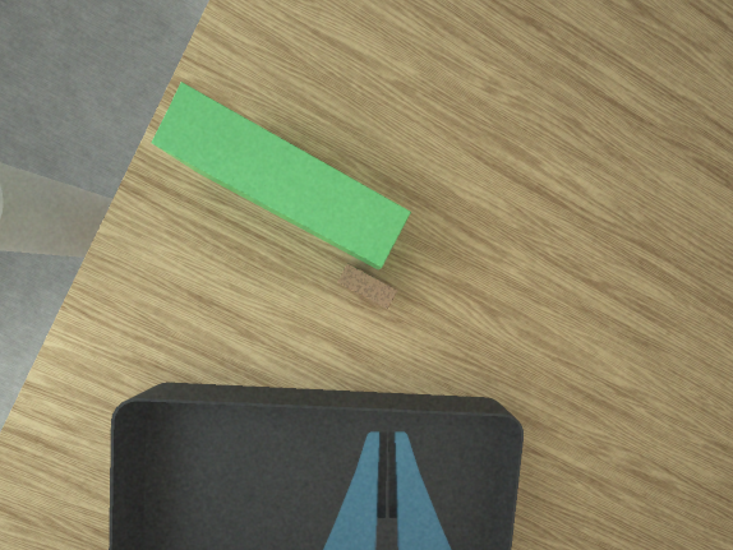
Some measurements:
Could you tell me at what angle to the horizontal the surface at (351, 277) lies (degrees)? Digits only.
0
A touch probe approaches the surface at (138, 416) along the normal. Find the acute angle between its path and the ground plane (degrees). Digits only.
0
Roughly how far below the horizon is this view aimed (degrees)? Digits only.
89
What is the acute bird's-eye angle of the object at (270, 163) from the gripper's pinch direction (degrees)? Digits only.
28
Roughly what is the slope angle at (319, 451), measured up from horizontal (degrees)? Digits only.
0
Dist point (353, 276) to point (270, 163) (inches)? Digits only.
5
